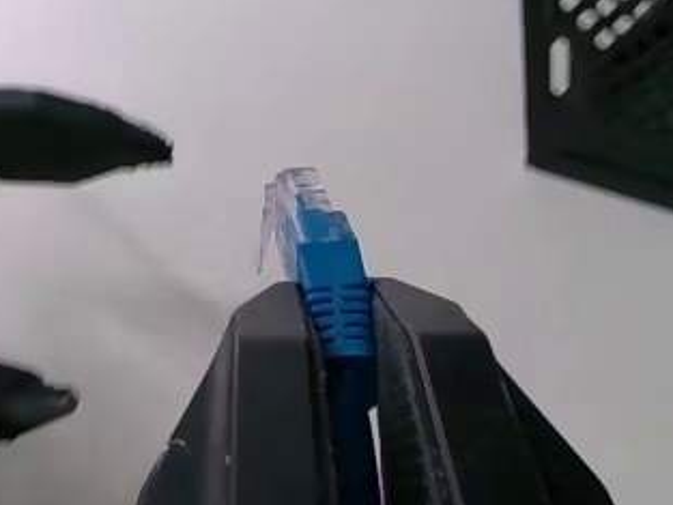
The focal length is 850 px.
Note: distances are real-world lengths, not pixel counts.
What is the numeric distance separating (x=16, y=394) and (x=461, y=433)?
12.4 cm

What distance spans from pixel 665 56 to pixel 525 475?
20.0 cm

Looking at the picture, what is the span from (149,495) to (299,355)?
0.059 feet

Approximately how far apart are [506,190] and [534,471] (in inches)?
9.13

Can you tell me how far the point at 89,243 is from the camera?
0.302 metres

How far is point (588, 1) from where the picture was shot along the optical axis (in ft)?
0.785

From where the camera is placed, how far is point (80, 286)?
28.6 centimetres

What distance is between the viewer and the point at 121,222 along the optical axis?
12.12 inches

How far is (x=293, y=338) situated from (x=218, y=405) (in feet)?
0.036

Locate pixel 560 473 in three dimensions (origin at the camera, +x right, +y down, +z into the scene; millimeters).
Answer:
(18, 18, 70)

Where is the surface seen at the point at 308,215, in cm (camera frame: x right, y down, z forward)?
(-0.4, -0.5, 10.9)

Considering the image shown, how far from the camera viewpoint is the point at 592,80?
0.258 meters

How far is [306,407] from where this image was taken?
70mm

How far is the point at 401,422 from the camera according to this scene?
77 mm

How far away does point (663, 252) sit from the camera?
10.35 inches

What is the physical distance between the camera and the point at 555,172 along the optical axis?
0.956ft

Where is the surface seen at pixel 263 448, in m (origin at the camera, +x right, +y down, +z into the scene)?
(-0.006, 0.015, 0.065)
